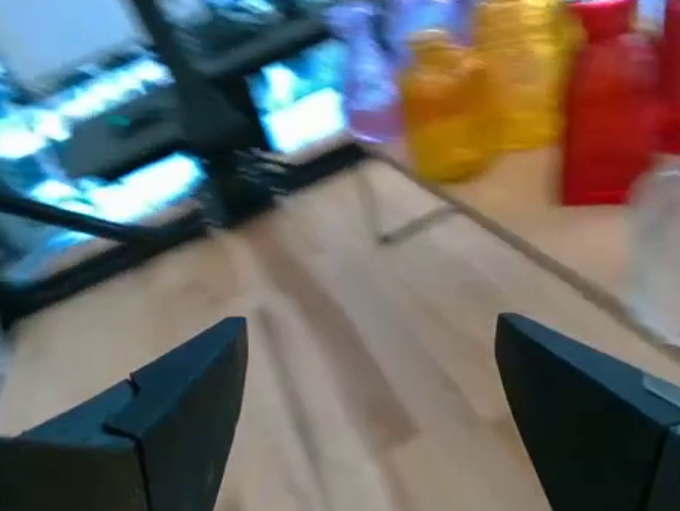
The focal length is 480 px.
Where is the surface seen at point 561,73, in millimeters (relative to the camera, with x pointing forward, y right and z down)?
(254, 116, -95)

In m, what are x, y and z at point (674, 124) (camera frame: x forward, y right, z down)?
(0.280, 0.193, -0.076)

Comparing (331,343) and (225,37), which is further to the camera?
(225,37)

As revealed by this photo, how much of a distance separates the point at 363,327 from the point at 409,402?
0.101 m

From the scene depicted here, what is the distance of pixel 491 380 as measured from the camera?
1.246ft

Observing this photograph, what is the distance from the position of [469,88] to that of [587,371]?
0.892 ft

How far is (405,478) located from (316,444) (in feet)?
0.253

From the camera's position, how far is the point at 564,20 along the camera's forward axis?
246 millimetres

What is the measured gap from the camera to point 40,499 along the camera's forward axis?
4.1cm

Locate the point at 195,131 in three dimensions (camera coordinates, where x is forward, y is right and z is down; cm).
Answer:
(63.4, -19.2, -16.4)

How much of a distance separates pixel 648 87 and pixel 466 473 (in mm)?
256

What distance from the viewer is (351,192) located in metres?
0.691

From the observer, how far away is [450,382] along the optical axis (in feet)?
1.282

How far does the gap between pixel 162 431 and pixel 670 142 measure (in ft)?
1.067

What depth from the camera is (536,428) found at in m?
0.090

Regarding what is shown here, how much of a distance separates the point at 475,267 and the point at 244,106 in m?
0.746

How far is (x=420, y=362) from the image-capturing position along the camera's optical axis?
0.414 metres

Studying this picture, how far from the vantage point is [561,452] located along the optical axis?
0.083 metres

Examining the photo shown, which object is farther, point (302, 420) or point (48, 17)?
point (48, 17)

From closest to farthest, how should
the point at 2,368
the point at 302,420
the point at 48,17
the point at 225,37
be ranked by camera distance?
the point at 302,420 < the point at 2,368 < the point at 225,37 < the point at 48,17

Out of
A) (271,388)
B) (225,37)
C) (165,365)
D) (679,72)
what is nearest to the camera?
(165,365)

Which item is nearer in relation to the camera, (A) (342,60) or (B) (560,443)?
(B) (560,443)

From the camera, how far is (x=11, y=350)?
2.028ft
